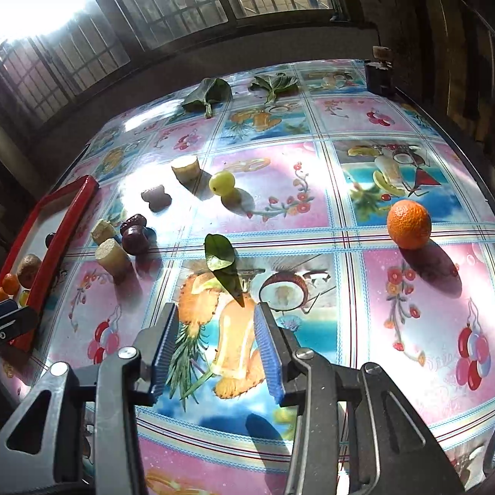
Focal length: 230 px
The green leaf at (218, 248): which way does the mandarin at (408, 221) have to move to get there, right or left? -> Left
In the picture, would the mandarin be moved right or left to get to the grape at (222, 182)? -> Left
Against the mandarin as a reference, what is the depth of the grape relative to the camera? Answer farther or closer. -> Farther
